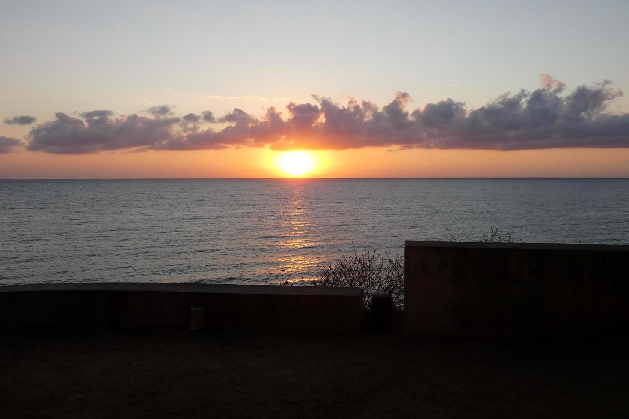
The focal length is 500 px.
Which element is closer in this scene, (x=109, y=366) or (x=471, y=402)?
(x=471, y=402)

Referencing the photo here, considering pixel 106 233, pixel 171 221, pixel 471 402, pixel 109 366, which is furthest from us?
pixel 171 221

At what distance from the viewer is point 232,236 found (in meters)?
53.3

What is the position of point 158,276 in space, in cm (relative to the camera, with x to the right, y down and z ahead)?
(-1052, 453, 3334)

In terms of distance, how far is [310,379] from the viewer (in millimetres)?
5379

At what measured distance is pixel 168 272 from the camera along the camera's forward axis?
34844mm

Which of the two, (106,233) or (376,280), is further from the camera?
(106,233)

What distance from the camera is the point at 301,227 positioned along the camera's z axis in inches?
2469

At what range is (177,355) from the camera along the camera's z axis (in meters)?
6.19

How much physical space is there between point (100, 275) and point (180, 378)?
3178cm

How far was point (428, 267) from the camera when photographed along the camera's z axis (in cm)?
677

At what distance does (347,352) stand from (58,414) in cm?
325

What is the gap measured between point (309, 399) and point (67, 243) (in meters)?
49.9

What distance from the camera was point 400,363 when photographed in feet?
19.2

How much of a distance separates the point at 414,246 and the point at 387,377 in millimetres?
1987

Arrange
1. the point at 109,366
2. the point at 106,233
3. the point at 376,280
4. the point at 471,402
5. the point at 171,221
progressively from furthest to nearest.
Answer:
1. the point at 171,221
2. the point at 106,233
3. the point at 376,280
4. the point at 109,366
5. the point at 471,402

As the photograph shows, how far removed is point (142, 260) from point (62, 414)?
36.7m

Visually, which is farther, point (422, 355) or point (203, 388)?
point (422, 355)

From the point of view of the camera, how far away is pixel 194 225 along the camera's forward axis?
64.9 m

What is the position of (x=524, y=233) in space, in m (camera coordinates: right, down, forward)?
(23.17, 2.62, 54.62)

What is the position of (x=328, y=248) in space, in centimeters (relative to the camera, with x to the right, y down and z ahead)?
(126, 354, 4478)

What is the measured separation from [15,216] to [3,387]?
84513 mm

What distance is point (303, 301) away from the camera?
7.19 metres
